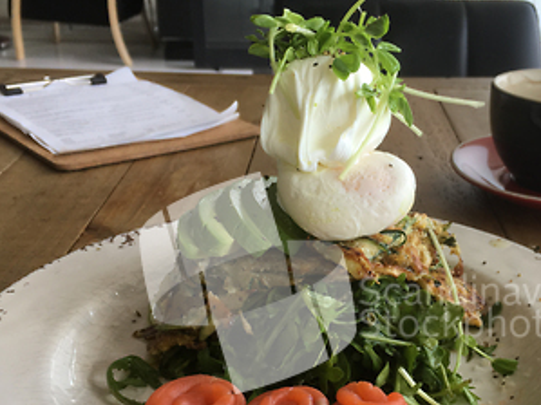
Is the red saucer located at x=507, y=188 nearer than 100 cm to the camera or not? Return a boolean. True
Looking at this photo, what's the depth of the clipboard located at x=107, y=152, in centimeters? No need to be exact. 63
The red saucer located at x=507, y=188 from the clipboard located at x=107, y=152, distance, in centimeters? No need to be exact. 30
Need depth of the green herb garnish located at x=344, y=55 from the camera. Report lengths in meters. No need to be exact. 0.36
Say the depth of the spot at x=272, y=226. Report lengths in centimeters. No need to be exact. 39
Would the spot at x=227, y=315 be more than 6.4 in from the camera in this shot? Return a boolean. True
